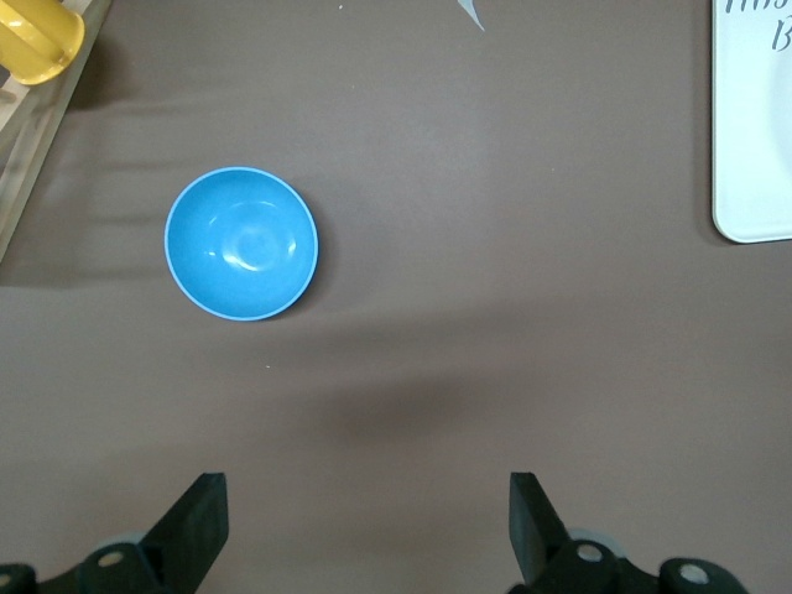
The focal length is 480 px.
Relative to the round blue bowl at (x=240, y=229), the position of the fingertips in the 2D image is lower.
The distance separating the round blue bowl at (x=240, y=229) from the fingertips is 349 mm.
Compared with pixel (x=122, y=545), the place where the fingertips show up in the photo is higher.
